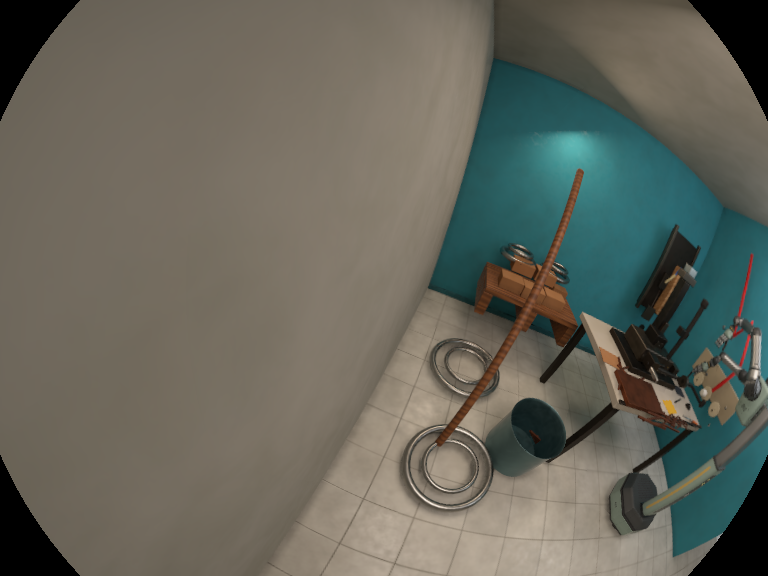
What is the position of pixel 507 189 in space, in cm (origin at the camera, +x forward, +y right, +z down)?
(214.0, 121.0, -96.5)

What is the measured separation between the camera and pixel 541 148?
1813 mm

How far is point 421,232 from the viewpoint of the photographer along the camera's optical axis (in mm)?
1047

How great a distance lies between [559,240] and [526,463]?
1.34m

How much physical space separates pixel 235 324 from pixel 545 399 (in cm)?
243.3

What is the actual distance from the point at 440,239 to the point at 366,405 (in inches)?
58.81

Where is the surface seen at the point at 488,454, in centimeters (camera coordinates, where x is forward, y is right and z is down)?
(128.4, 67.4, 107.4)

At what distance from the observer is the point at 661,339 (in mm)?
1029

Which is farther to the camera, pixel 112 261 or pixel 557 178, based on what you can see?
pixel 557 178

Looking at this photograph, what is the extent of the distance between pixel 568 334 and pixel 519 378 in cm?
61.3

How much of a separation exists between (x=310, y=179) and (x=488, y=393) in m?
1.97

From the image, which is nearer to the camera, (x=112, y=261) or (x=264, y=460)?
(x=112, y=261)

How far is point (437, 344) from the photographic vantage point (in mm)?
2106

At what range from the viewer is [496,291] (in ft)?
6.45

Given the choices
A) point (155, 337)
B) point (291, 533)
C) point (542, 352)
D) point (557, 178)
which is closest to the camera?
point (155, 337)

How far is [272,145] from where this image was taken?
0.567 ft

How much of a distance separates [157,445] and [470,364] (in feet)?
7.21

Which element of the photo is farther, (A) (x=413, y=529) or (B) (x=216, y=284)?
(A) (x=413, y=529)

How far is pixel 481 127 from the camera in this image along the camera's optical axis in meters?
1.95

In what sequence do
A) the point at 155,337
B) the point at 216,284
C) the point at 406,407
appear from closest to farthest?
1. the point at 155,337
2. the point at 216,284
3. the point at 406,407

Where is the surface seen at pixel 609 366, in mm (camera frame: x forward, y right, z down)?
(1092, 1431, 498)

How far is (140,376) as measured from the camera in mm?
115

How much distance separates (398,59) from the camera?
274mm
